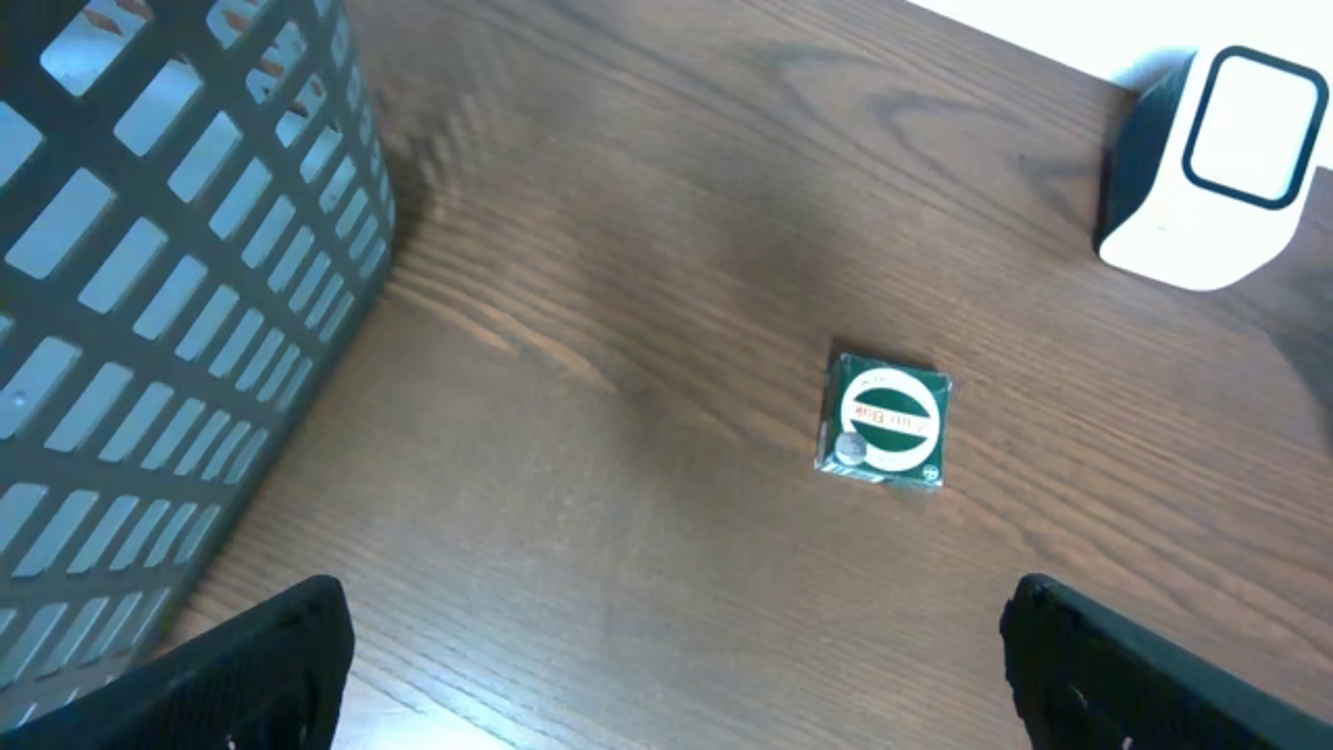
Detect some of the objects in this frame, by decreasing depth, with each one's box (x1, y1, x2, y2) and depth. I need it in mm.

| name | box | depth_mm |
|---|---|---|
| white and black device | [1098, 46, 1329, 292] | 384 |
| small green square box | [816, 354, 952, 490] | 363 |
| gray plastic basket | [0, 0, 394, 729] | 190 |

